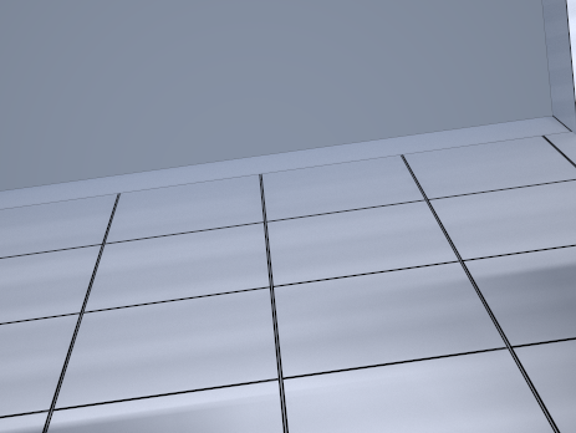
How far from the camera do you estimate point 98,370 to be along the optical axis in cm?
316

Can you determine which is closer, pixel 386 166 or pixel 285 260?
pixel 285 260

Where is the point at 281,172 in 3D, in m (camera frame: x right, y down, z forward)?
(-0.03, -0.19, 4.67)

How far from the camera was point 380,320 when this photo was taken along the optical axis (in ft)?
10.6

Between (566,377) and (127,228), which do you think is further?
(127,228)

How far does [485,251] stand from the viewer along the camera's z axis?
360 centimetres

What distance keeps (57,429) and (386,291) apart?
1068mm

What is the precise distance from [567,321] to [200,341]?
1021mm

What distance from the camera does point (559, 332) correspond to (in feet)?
9.94

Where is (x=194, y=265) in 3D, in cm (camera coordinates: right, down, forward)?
(-32, 16, 380)

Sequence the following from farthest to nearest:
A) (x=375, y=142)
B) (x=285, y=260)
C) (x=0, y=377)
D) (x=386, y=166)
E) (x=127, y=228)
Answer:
(x=375, y=142), (x=386, y=166), (x=127, y=228), (x=285, y=260), (x=0, y=377)

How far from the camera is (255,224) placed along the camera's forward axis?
4.11 m

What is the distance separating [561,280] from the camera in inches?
131

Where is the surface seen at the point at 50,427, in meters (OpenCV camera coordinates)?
(-0.60, 0.52, 2.90)

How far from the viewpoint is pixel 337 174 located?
4.54 m

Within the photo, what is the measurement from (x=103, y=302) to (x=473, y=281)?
116 cm

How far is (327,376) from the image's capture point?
2.96 metres

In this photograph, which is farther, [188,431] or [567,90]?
[567,90]

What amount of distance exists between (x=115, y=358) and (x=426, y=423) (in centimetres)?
96

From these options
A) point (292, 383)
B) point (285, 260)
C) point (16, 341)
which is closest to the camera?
point (292, 383)

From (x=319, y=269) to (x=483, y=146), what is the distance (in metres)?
1.33

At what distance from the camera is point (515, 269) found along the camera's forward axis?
11.3ft

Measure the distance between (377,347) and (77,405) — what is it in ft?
2.65
